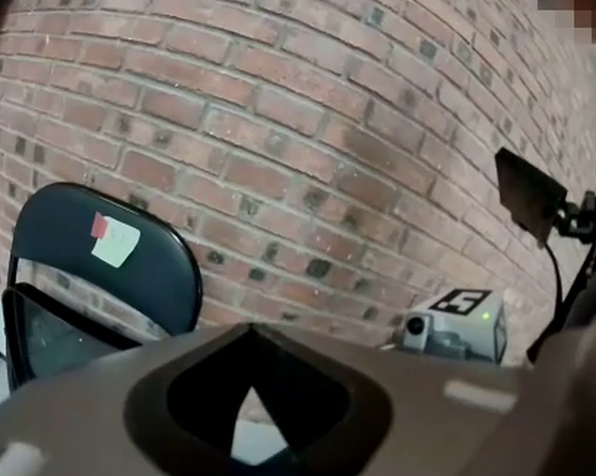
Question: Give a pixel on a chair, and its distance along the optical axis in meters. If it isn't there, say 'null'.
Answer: (x=101, y=278), 0.308 m

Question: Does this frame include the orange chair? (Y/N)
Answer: N.

